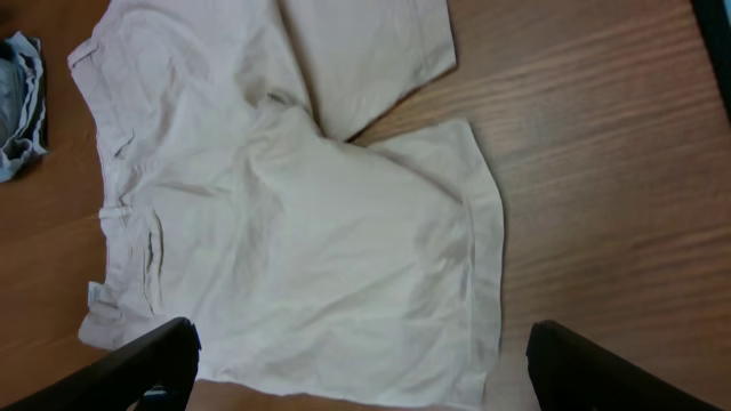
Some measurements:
- If you stretched a string from the spot at pixel column 305, row 252 straight to the spot at pixel column 291, row 86, how long would it be? Measure in centimeters. Roughly is fine.
- Roughly 18 centimeters
- Now determine: the spot at pixel column 563, row 200 or the spot at pixel column 305, row 252, which is farther from the camera?
- The spot at pixel column 305, row 252
- Report the depth value at the spot at pixel column 110, row 297. Measure in centimeters. Roughly is fine.
- Roughly 49 centimeters
- What is the direct line distance between the spot at pixel column 563, row 200 and the spot at pixel column 95, row 91? Measure in centimeters. Roughly is fine.
- Roughly 62 centimeters
- What's the camera's distance to the spot at pixel column 291, row 86? Measure in centimeters. Roughly is fine.
- Roughly 40 centimeters
- I want to know how far the spot at pixel column 95, row 91 is from the camera. Measure in centimeters. Roughly is fine.
- Roughly 53 centimeters
- Can you estimate how far the spot at pixel column 110, row 297 is from the spot at pixel column 136, row 75? Measure in centimeters. Roughly is fine.
- Roughly 30 centimeters
